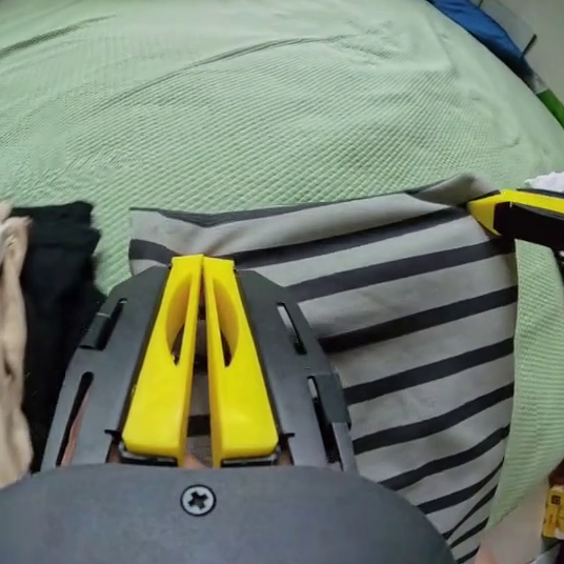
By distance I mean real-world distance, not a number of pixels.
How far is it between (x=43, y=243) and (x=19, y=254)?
23 millimetres

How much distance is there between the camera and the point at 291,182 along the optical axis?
0.275m

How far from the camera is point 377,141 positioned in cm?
33.1

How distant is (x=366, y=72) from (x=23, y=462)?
59.3 cm

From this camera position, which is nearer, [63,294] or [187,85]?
[63,294]

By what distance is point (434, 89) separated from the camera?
17.02 inches

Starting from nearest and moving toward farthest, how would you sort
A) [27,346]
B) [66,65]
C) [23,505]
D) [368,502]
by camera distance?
[23,505], [368,502], [27,346], [66,65]

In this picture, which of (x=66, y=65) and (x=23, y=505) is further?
(x=66, y=65)

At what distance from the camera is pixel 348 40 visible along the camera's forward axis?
1.505 feet

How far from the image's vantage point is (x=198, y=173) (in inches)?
9.84

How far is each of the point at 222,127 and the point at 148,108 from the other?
0.087m

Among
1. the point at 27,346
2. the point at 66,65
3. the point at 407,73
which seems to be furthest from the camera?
the point at 407,73

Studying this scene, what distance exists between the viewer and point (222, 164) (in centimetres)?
26.0

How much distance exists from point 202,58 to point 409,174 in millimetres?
304

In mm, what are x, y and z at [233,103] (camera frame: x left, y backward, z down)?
(46, -296, -201)

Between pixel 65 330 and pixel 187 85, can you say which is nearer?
pixel 65 330

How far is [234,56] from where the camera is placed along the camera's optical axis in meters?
0.337

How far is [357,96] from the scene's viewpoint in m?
0.359

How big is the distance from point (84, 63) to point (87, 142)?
18.8 cm

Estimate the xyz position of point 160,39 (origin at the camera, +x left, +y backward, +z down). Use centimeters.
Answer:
(15.8, -32.8, -37.0)

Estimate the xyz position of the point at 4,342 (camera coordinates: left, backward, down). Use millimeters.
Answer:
(162, -121, 39)

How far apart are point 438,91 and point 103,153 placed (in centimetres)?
54.6

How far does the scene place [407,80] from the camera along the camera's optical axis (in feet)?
1.367
